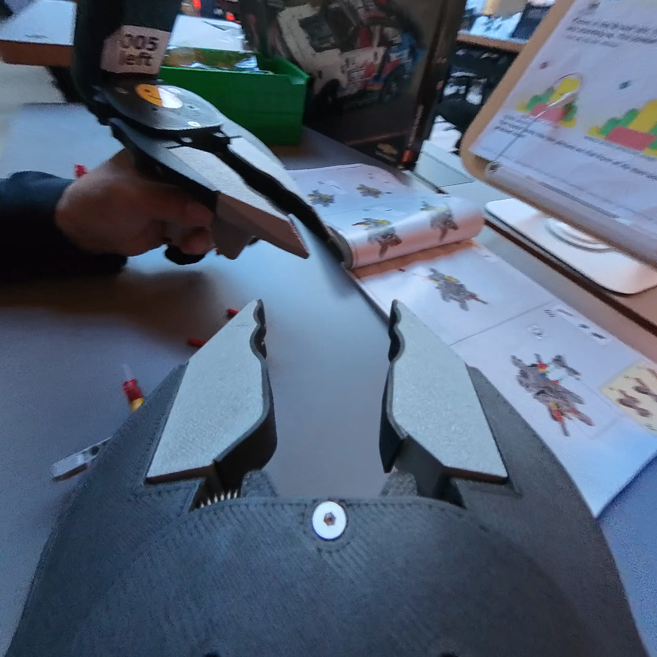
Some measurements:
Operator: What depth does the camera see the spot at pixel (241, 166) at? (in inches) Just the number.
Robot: 7.9
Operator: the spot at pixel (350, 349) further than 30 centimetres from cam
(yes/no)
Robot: no
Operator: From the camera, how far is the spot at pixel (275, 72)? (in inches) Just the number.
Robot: 23.3
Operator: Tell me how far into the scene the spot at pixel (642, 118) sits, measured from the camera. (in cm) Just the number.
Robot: 27.2
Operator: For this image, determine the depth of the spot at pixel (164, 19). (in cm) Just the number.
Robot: 16.3
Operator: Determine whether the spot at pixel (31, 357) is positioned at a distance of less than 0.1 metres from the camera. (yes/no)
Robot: no
